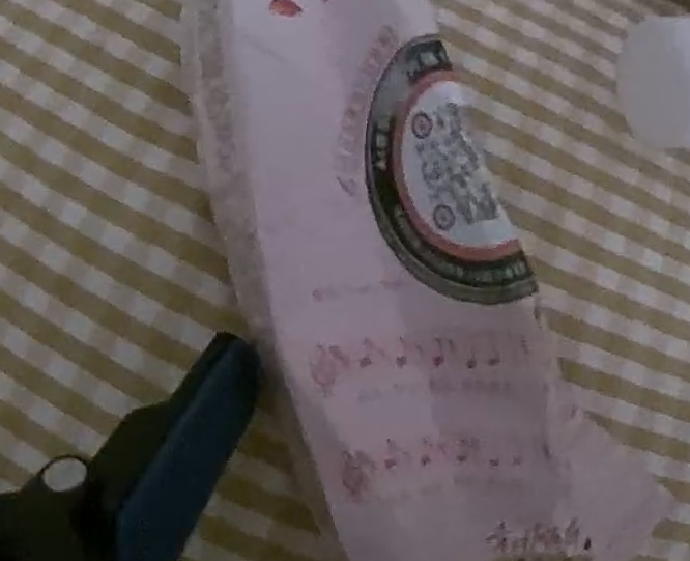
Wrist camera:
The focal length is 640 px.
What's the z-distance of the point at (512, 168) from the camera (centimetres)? 14.9 centimetres
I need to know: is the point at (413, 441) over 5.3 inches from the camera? No
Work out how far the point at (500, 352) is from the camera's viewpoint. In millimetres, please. 103 millimetres
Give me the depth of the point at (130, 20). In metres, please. 0.143 metres
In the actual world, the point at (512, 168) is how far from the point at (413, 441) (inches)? 3.1 inches
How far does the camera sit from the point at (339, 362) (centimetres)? 10.4 centimetres
